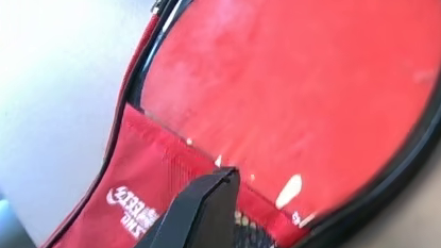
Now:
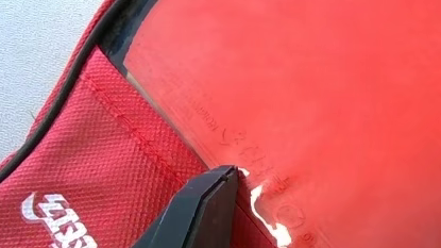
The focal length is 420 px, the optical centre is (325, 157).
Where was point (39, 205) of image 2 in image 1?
[115, 195]
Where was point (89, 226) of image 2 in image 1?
[140, 196]
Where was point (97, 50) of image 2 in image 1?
[127, 103]
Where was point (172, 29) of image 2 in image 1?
[165, 79]
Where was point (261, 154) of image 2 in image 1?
[226, 136]
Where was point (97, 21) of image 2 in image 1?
[124, 87]
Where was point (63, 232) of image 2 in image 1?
[128, 204]
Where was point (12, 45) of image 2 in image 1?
[83, 116]
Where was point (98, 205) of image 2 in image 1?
[143, 186]
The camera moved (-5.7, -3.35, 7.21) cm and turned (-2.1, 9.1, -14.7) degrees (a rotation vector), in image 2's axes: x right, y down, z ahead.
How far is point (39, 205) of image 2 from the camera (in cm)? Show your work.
In image 1: (115, 195)
Lens distortion: small
Corrected for the turn = (115, 195) rotated by (2.1, -9.1, 14.7) degrees = (23, 114)
Disparity in y = 114 - 205 = -91 px
Pixels from centre = 114 - 157 = -43 px
Depth = (focal length × move down - pixels from centre × move ahead) / disparity = (420 × (-3.35) - (-43) × 7.21) / (-91) = (-1407 - (-310.03)) / (-91) = -1096.97 / (-91) = 12.1 cm
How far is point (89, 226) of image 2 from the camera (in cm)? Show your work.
In image 1: (140, 196)
Lens distortion: small
Corrected for the turn = (140, 196) rotated by (2.1, -9.1, 14.7) degrees = (52, 122)
Disparity in y = 122 - 226 = -104 px
Pixels from centre = 122 - 157 = -35 px
Depth = (focal length × move down - pixels from centre × move ahead) / disparity = (420 × (-3.35) - (-35) × 7.21) / (-104) = (-1407 - (-252.35)) / (-104) = -1154.65 / (-104) = 11.1 cm
